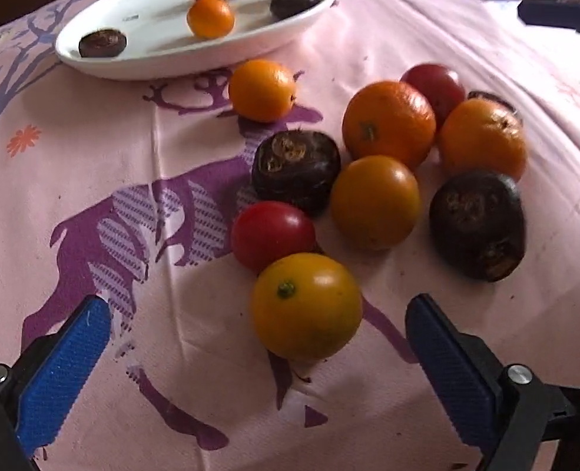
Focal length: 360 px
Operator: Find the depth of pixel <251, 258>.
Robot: 13.3 centimetres
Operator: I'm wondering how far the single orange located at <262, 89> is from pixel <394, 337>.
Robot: 13.4 centimetres
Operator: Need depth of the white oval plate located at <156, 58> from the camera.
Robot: 18.7 centimetres
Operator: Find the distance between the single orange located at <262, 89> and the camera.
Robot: 17.6 centimetres
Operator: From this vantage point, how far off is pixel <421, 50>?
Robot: 24.3 centimetres
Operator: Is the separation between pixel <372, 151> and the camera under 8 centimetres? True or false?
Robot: False
